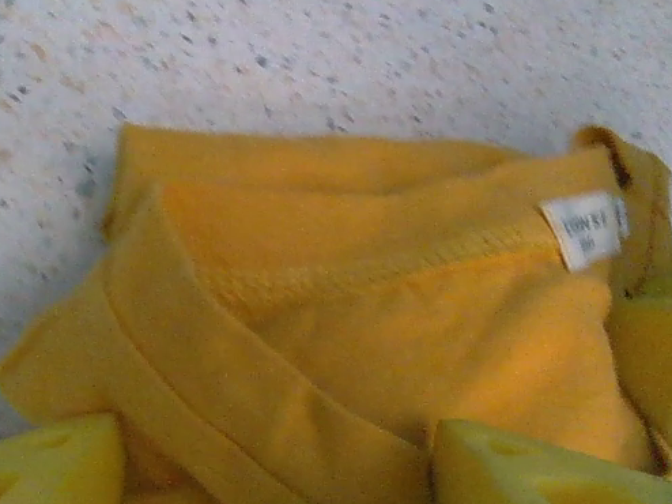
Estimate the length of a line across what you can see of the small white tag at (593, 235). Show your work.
Physical size ≈ 1.8 cm
Opposite edges: (577, 195), (604, 260)
Apparent size = √((604 - 577)² + (260 - 195)²) = 70 px
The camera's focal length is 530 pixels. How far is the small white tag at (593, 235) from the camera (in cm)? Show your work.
Distance = focal length · physical size / apparent size = 530 · 1.8 / 70 = 13.6 cm
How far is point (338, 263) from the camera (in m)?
0.103
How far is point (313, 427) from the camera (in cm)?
8.7
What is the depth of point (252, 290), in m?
0.096
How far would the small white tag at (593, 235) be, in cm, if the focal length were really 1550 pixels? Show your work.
Distance = focal length · physical size / apparent size = 1550 · 1.8 / 70 = 39.9 cm
